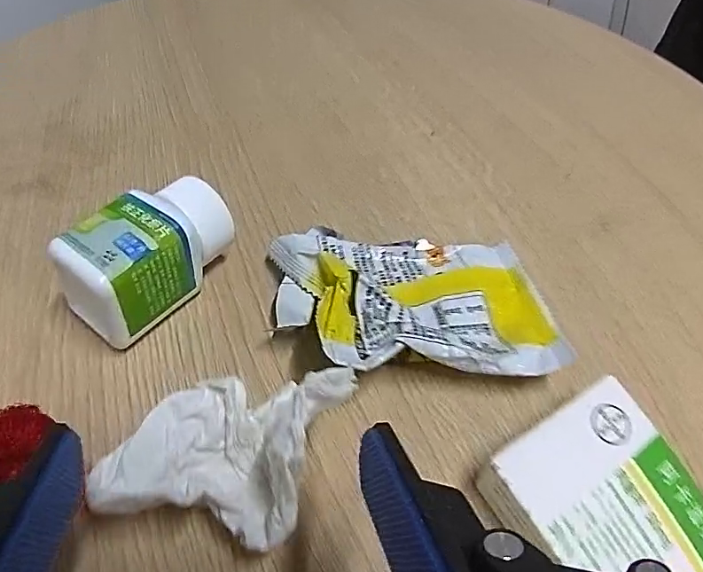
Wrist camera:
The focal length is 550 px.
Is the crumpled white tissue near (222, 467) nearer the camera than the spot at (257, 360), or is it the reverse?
crumpled white tissue near (222, 467)
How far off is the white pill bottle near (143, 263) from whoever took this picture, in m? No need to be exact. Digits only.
0.18
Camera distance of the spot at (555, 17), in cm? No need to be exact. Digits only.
50
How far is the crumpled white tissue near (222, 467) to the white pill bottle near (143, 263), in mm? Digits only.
79
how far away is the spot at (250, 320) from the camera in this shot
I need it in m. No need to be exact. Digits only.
0.21
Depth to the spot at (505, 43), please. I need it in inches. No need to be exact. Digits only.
17
